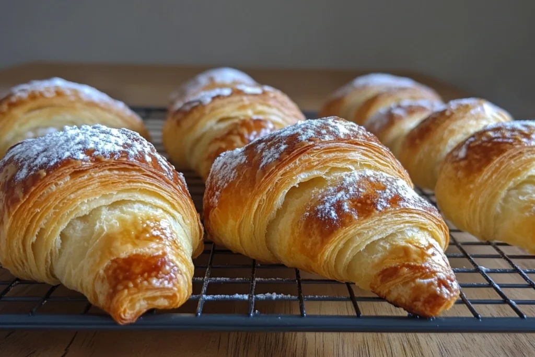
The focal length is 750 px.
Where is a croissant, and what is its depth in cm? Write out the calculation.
Location: (332, 214)
Opposite edges: (216, 160), (458, 286)
Size in pixels = sqrt((458 - 216)**2 + (286 - 160)**2) = 273 px
Physical size ~ 10.7 cm
Depth = focal length * physical size / size in pixels = 750 * 10.7 / 273 = 29.4 cm
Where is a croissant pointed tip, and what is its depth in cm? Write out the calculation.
Location: (418, 288)
Opposite edges: (372, 287), (458, 293)
Size in pixels = sqrt((458 - 372)**2 + (293 - 287)**2) = 86 px
Physical size ~ 3.1 cm
Depth = focal length * physical size / size in pixels = 750 * 3.1 / 86 = 27.0 cm
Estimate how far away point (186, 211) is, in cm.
30.3
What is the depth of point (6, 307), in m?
0.291
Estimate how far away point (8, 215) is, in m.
0.277
